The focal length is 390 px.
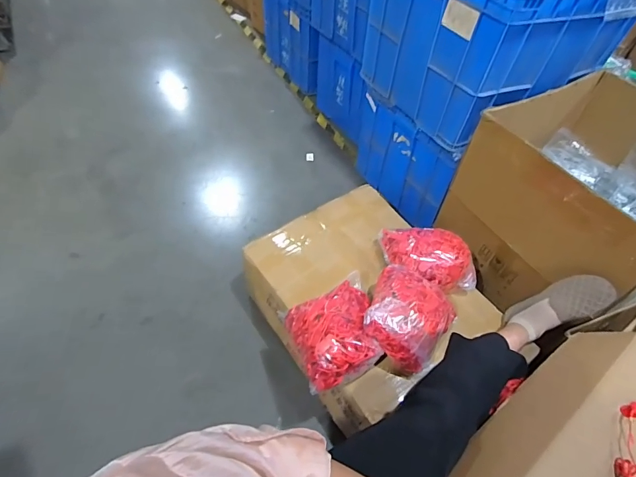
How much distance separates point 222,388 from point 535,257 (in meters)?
0.912

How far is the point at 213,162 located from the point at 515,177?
3.855ft

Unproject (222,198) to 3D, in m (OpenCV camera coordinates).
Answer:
(-0.371, -0.154, 1.547)

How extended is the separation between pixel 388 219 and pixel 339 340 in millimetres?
450

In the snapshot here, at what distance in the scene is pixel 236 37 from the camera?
2.359 metres

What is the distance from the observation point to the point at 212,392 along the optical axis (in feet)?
3.534

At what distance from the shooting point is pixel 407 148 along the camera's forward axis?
1.305 m

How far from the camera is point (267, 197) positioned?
1.577m

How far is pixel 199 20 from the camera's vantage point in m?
2.482

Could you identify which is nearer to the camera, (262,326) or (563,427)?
(563,427)

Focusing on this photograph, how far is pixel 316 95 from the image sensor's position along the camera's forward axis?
1.943 meters

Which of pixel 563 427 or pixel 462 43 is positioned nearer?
pixel 563 427

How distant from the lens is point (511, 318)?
89.8 centimetres

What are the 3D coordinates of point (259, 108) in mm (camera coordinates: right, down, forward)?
(-262, -587, 1815)

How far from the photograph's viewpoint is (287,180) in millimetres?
1636

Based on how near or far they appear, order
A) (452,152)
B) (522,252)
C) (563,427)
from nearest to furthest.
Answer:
(563,427), (522,252), (452,152)

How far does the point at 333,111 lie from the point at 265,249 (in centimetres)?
97.5

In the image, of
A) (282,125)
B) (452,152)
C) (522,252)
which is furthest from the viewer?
(282,125)

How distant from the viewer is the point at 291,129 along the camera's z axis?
5.815 ft

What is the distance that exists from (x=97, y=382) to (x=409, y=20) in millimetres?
1301

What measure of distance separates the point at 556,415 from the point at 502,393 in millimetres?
124

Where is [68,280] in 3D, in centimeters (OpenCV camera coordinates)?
(-76.3, 13.0, 122.7)
